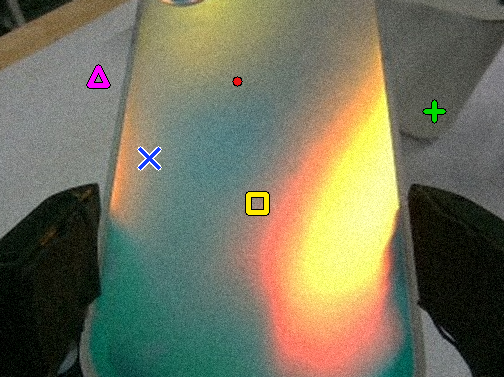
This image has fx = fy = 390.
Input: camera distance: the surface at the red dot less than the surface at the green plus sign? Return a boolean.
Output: True
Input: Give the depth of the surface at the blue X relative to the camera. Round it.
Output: 9 centimetres
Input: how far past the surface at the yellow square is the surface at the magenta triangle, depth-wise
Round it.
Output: 25 centimetres
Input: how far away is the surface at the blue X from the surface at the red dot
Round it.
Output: 3 centimetres
